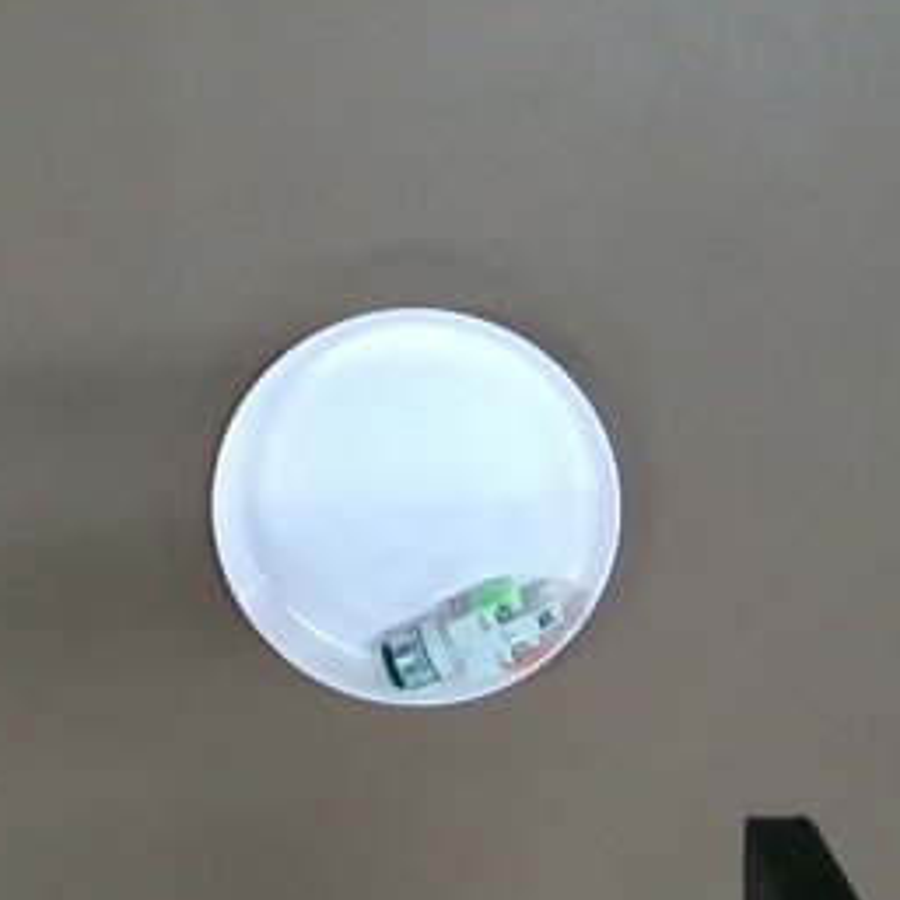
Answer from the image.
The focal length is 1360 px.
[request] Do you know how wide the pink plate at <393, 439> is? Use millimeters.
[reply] ~186 mm
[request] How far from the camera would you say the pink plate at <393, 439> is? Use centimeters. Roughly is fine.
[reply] ~62 cm
